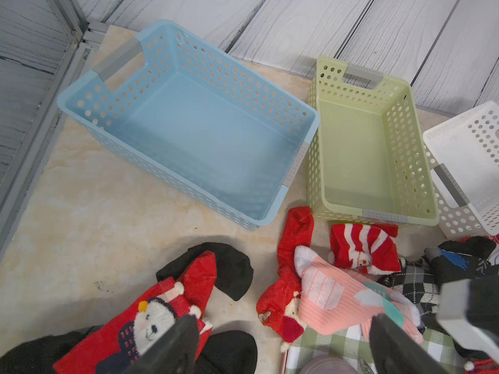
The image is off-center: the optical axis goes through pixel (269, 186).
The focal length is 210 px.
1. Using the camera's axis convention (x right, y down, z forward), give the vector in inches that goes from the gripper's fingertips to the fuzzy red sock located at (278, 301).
0.0, 2.9, 7.2
